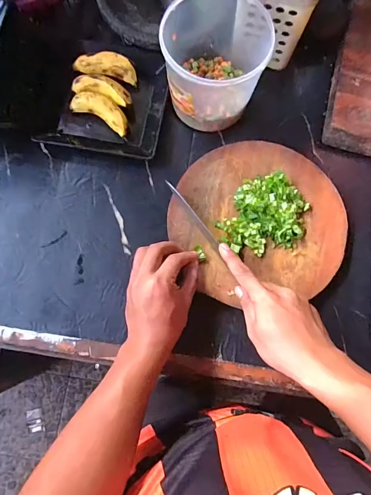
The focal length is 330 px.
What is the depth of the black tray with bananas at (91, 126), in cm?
54.4
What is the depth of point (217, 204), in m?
0.483
